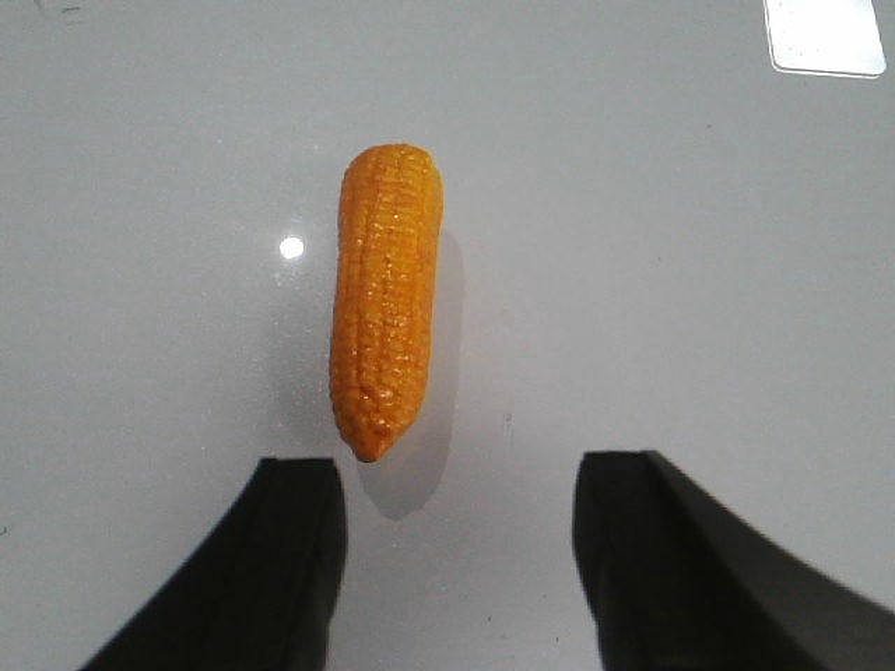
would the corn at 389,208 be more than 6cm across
no
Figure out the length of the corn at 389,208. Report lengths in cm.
13.1cm
